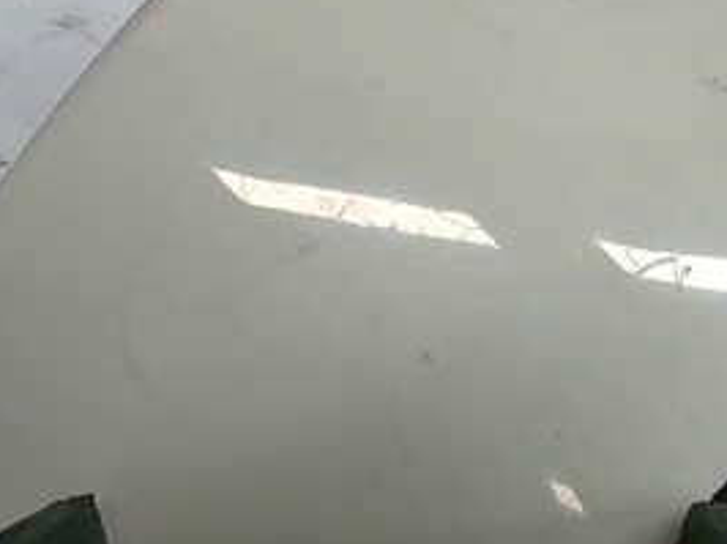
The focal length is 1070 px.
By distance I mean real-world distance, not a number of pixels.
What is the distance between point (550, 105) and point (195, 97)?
0.164 ft

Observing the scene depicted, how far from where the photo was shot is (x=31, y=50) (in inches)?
16.56

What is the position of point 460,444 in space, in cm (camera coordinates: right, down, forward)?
(1.4, 2.4, 14.8)

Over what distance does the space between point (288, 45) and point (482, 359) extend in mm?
51

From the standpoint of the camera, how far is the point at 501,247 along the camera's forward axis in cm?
15.1

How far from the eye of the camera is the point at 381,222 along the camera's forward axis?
15.1 cm

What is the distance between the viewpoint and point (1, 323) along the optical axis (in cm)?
15.4

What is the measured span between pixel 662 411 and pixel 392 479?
40 millimetres

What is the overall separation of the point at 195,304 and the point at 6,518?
44 millimetres

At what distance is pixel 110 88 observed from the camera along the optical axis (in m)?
0.153

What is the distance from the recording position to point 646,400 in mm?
150

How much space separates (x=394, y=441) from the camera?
0.487ft

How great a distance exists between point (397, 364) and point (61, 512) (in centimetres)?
4.9

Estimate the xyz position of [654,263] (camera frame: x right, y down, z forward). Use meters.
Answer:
(0.042, -0.001, 0.153)

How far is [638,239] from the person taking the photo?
15.3 cm

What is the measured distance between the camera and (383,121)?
0.153 metres

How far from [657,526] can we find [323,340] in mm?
55

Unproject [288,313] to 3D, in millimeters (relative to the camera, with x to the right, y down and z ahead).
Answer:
(-10, 6, 150)
